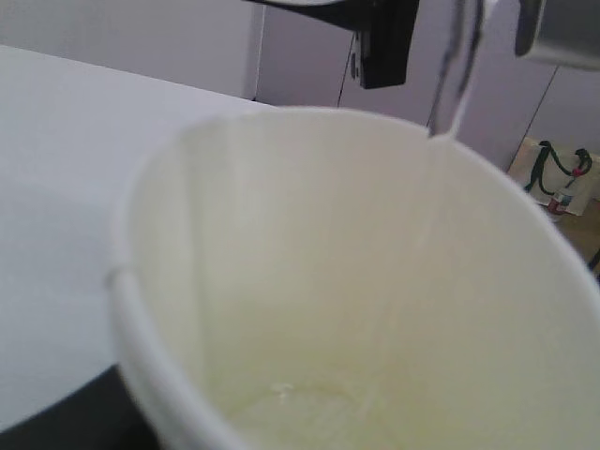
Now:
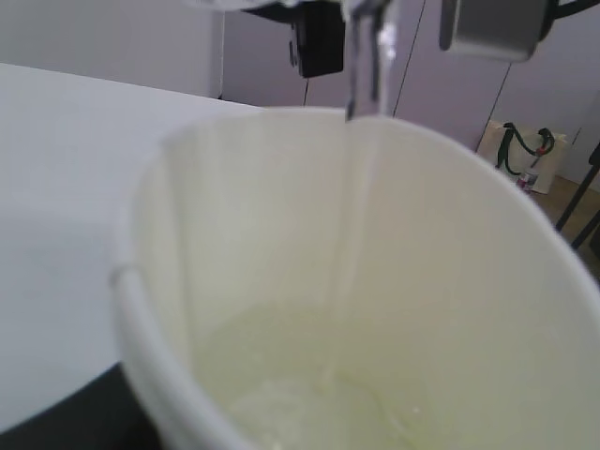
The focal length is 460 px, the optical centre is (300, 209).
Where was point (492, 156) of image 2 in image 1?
[525, 175]
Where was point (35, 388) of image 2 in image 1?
[76, 369]
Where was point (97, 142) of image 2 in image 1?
[142, 136]
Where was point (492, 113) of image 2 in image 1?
[528, 131]
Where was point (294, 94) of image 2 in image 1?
[328, 100]
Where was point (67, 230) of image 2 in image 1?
[111, 218]
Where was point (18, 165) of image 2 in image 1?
[67, 153]
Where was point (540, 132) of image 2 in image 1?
[577, 152]
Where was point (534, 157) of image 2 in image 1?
[570, 178]
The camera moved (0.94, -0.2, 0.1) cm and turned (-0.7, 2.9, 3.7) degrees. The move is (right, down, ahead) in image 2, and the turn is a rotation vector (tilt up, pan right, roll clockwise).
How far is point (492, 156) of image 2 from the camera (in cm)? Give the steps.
In image 1: (525, 175)
Lens distortion: small
Corrected for the turn = (525, 175) rotated by (0.7, -2.9, -3.7) degrees = (494, 157)
Shift in x = 494 − 492 = 2 px, too small to triangulate
Depth by eye ≈ 191.7 cm
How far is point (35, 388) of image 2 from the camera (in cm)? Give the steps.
In image 1: (76, 369)
Lens distortion: small
Corrected for the turn = (76, 369) rotated by (0.7, -2.9, -3.7) degrees = (59, 382)
Shift in x = 59 − 35 = 24 px
Pixels from centre = 59 − 300 = -241 px
Depth = (focal length × move right − pixels from centre × move ahead) / shift = (460 × 0.94 − (-241) × 0.1) / 24 = (432.4 − (-24.1)) / 24 = 456.5 / 24 = 19.0 cm
